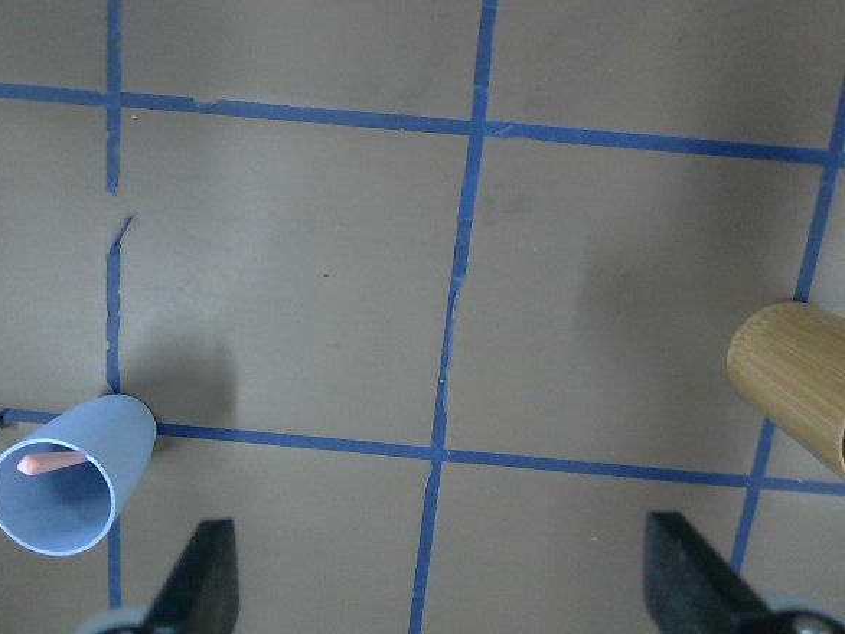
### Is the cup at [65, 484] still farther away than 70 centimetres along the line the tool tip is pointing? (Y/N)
N

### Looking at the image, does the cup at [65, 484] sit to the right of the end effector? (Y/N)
N

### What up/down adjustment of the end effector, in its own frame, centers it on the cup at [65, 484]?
10.5 centimetres down

